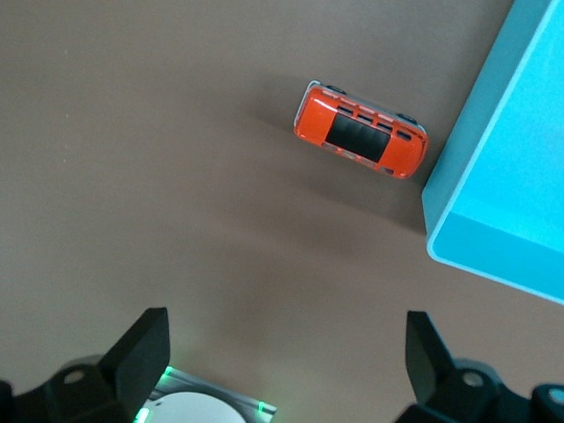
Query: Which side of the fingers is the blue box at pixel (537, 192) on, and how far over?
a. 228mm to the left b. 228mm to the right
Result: b
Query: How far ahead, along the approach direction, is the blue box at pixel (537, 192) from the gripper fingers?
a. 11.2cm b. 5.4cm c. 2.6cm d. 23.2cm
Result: d
